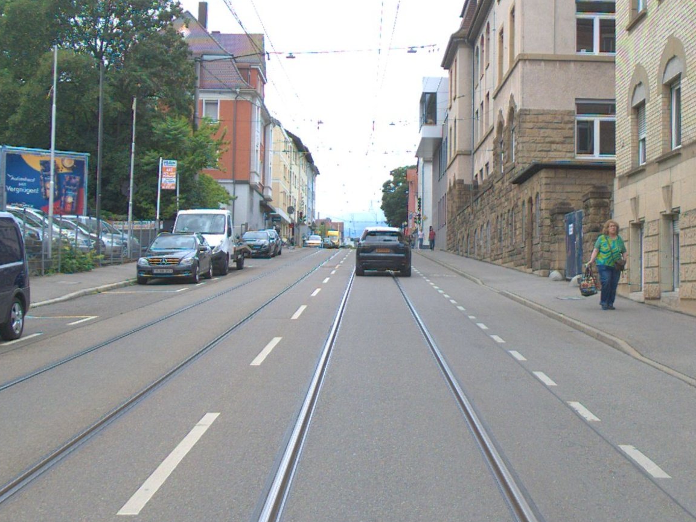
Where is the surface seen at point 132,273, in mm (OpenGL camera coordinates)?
(-7004, -365, -32287)

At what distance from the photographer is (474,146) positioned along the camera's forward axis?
210 feet

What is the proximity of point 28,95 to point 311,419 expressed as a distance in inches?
1633

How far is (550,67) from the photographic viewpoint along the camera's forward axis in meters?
38.1

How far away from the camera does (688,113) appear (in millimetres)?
17972

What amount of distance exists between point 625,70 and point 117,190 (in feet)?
101

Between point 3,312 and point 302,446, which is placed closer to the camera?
point 302,446

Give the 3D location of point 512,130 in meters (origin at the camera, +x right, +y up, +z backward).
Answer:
(7.03, 5.32, -41.21)

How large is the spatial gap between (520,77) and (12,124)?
23.6 m

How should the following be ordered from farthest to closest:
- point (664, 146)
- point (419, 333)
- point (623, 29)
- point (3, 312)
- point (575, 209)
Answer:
1. point (575, 209)
2. point (623, 29)
3. point (664, 146)
4. point (419, 333)
5. point (3, 312)

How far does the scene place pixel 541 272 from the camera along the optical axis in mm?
32986

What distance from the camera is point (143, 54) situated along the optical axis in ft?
160

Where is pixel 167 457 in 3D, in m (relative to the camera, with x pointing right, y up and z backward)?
(-1.25, -1.30, -6.90)

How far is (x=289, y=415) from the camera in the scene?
8.47 m

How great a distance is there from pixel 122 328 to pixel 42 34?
1507 inches

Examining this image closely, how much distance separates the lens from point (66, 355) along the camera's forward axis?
12302 mm

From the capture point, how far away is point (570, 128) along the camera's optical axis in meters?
38.0

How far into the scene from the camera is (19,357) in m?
12.2

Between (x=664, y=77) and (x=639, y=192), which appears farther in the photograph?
(x=639, y=192)

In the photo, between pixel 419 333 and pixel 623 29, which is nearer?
pixel 419 333

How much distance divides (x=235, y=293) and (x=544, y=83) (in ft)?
62.1

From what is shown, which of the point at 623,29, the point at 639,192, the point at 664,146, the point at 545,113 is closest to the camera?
the point at 664,146

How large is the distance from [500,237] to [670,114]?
24032 mm
